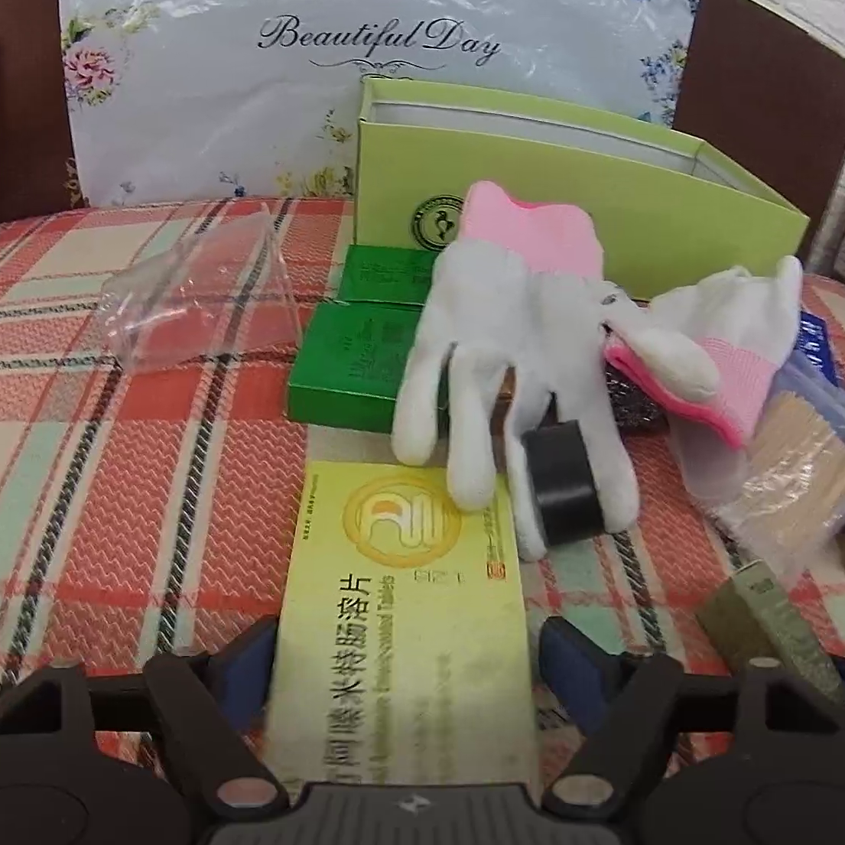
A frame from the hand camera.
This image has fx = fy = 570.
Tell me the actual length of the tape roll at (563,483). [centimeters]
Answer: Taking its longest dimension, the tape roll at (563,483) measures about 3.9 centimeters.
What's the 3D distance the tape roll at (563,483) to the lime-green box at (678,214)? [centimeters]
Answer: The tape roll at (563,483) and the lime-green box at (678,214) sit about 20.4 centimeters from each other.
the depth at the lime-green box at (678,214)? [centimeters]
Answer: The depth of the lime-green box at (678,214) is 26.7 centimeters.
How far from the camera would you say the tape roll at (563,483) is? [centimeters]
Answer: The distance between the lens and the tape roll at (563,483) is 17.5 centimeters.
